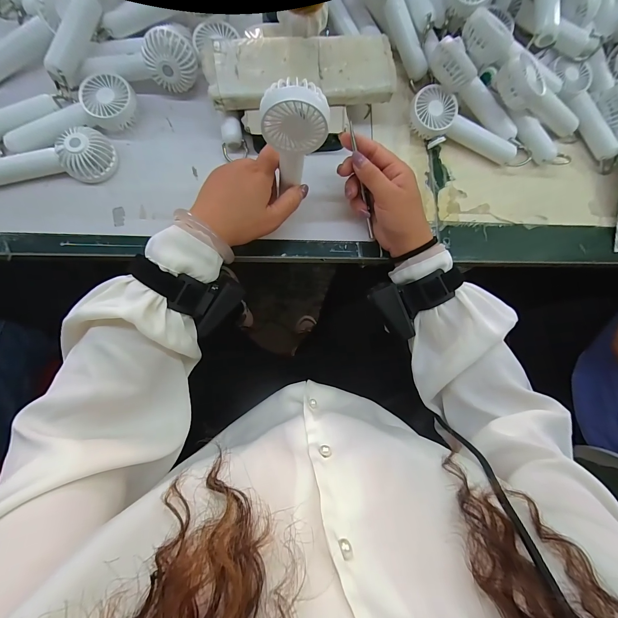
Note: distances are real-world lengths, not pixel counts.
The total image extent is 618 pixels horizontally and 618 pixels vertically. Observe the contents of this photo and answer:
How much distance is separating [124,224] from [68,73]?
0.172m

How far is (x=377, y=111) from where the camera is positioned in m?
0.395

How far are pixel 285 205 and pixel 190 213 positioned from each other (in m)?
0.093

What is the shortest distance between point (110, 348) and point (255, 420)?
16.0 centimetres

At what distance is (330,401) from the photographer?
1.082 ft

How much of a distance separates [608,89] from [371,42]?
0.328 m

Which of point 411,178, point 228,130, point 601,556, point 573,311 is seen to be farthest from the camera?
point 573,311

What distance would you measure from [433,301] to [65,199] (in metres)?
0.439

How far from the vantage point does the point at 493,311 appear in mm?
311

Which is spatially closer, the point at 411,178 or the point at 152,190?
the point at 411,178

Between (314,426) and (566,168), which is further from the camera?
(566,168)

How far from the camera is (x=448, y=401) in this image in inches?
13.71

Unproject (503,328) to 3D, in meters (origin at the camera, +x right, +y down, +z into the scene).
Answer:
(0.199, 0.020, 0.303)

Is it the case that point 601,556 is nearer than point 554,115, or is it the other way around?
point 601,556

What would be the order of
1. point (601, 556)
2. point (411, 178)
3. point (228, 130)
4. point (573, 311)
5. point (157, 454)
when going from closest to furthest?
point (601, 556) < point (157, 454) < point (411, 178) < point (228, 130) < point (573, 311)

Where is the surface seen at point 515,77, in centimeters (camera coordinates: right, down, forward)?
(23.7, -26.5, 33.9)

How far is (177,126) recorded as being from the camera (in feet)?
1.215

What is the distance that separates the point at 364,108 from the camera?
397 millimetres

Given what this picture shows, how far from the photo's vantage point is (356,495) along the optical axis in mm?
208

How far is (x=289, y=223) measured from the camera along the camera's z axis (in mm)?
362

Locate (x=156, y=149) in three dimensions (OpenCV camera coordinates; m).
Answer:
(-0.186, -0.194, 0.361)

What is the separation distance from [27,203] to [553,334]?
0.809 meters

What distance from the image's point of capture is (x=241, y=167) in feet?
0.956
